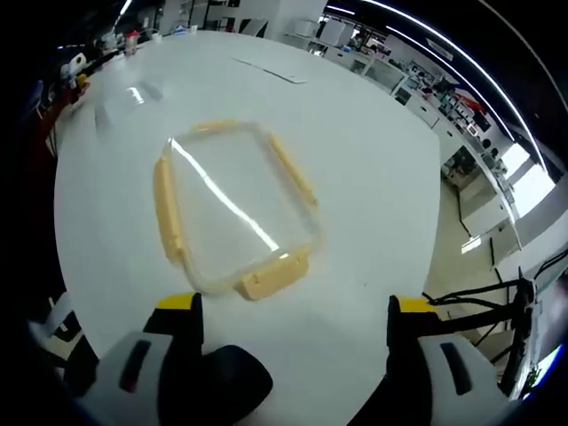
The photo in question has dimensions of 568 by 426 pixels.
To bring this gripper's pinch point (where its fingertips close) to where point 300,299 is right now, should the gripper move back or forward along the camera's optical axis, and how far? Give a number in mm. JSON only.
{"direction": "forward", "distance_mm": 31}

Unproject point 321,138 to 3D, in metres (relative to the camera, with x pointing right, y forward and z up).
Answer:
(0.044, 0.293, 0.130)

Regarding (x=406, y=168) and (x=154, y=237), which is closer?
(x=154, y=237)

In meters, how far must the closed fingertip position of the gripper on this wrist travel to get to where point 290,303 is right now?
0.04

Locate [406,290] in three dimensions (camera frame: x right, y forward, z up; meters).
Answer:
(0.141, 0.195, -0.094)

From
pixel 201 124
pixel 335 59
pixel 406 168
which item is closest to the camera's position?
pixel 201 124

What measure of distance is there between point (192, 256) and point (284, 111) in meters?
0.29

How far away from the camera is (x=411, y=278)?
0.21 metres

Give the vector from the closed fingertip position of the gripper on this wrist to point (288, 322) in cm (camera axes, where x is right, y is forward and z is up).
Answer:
(-1.7, 1.8, -3.7)

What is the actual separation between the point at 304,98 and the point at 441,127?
2154 mm

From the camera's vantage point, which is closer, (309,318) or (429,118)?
(309,318)

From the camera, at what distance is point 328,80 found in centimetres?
51.5

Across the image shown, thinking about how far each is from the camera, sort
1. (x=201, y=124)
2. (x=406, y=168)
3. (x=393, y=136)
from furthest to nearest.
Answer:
(x=393, y=136) > (x=406, y=168) > (x=201, y=124)

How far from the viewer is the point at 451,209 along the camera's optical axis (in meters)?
2.02

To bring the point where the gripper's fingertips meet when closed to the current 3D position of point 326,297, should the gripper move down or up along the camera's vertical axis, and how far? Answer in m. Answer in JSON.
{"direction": "down", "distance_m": 0.022}

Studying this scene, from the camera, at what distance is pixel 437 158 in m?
0.48

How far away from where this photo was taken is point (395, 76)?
1.41 meters

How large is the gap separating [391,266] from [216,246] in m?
0.20

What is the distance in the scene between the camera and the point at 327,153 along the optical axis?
27.6 centimetres

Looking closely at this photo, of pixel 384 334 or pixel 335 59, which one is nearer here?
pixel 384 334

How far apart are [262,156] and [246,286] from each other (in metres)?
0.16

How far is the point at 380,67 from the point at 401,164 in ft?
6.51

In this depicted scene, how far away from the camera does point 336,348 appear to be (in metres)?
0.14

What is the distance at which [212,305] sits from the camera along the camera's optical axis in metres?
0.13

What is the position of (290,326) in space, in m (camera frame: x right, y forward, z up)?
(-0.004, 0.144, -0.096)

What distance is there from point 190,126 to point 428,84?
257.38 inches

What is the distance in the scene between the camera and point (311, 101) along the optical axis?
14.39 inches
